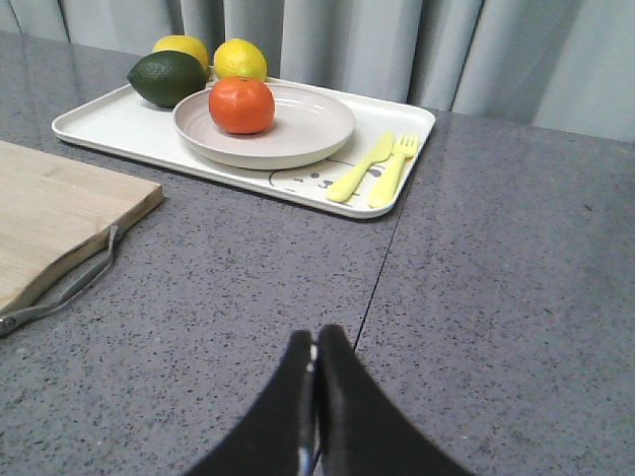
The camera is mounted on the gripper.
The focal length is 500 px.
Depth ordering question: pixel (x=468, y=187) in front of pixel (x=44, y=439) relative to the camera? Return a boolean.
False
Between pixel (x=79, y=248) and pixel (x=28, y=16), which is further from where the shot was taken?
Pixel (x=28, y=16)
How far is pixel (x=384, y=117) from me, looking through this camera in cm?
Approximately 63.2 cm
